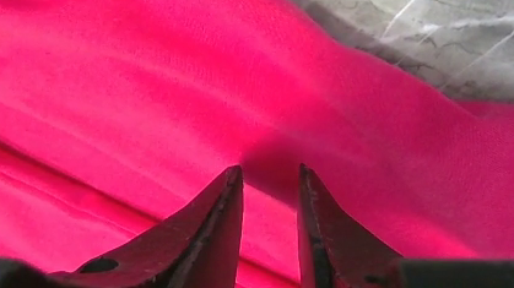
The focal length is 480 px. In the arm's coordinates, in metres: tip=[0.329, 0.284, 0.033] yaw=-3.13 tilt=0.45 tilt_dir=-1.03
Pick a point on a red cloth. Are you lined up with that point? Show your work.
Red cloth: pixel (86, 60)
Spot straight below the gripper: (276, 162)
Offset right in the picture ~ -0.060 m
Offset up in the picture ~ 0.033 m
Picture right, in the arm's axes = (cos(yaw), sin(yaw)) = (cos(-3.13), sin(-3.13)) = (-1.000, -0.012)
Picture up, in the arm's axes = (-sin(yaw), cos(yaw)) = (0.012, -1.000)
Move = offset right * picture right + offset up * picture up = -0.060 * (-1.000, -0.012) + 0.033 * (0.012, -1.000) = (0.060, -0.032) m
New position = tip + move = (0.329, 0.284) + (0.060, -0.032) = (0.389, 0.252) m
Length of the move = sqrt(0.060**2 + (-0.032)**2) = 0.068 m
Lined up (within 0.02 m)? 0.068 >= 0.02, so no
